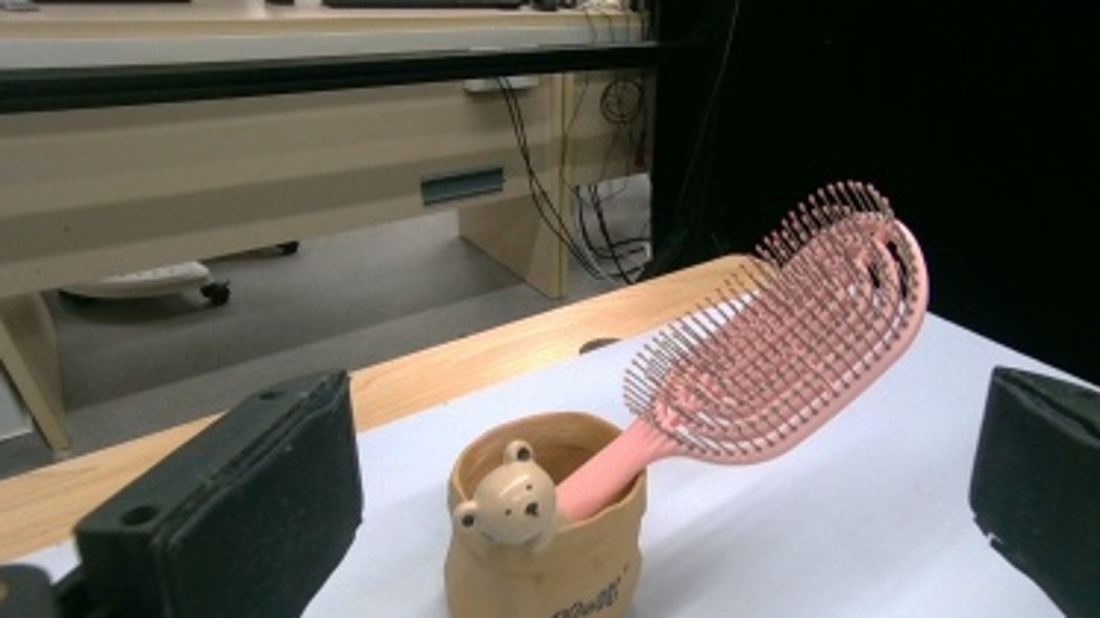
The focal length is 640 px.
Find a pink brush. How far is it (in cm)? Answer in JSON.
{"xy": [751, 372], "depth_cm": 24.6}
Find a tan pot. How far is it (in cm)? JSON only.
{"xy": [533, 601], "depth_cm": 23.8}
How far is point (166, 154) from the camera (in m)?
1.135
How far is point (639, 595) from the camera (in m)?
0.295
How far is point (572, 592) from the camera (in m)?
0.242
